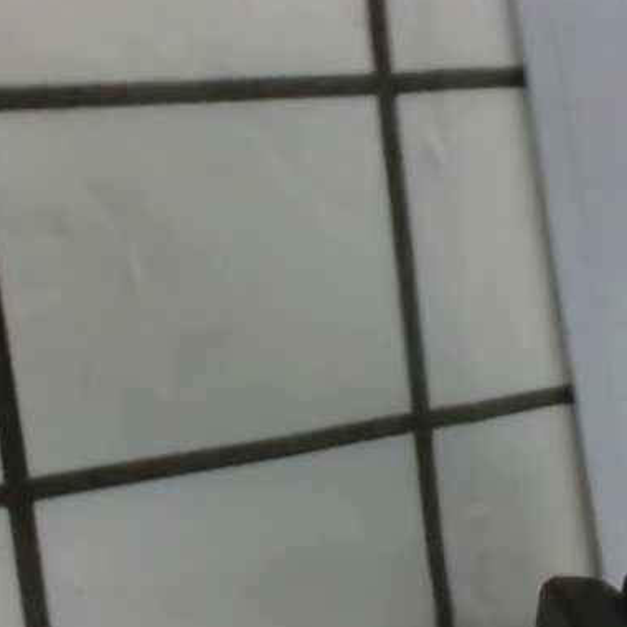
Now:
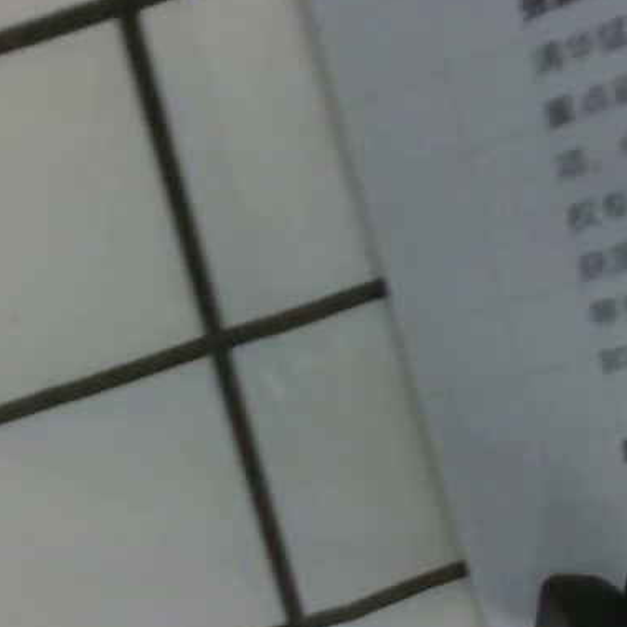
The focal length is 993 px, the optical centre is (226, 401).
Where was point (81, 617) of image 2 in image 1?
[131, 433]
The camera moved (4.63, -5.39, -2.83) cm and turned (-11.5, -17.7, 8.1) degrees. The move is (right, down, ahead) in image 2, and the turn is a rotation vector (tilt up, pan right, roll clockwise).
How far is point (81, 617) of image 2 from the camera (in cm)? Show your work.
Same point in image 1: (131, 433)
Lens distortion: small
With the camera's turn undone = (131, 433) rotated by (11.5, 17.7, -8.1) degrees = (433, 221)
Disparity in y = 221 - 617 = -396 px
Pixels from centre = 221 - 401 = -180 px
Depth = (focal length × move down - pixels from centre × move ahead) / disparity = (993 × (-5.39) - (-180) × (-2.83)) / (-396) = (-5352.27 - 509.4) / (-396) = -5861.67 / (-396) = 14.8 cm
